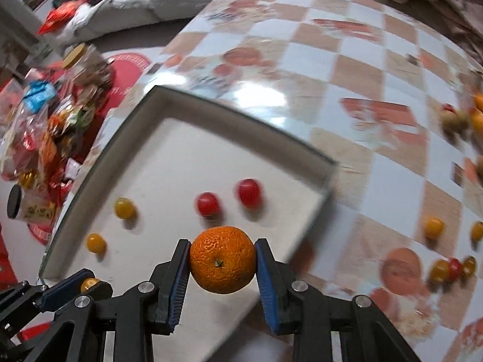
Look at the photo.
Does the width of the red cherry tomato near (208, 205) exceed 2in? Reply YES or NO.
NO
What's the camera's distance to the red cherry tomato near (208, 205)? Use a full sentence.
The distance between the lens and the red cherry tomato near (208, 205) is 6.9in.
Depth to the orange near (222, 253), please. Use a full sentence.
Looking through the camera, the orange near (222, 253) is about 4.1in away.
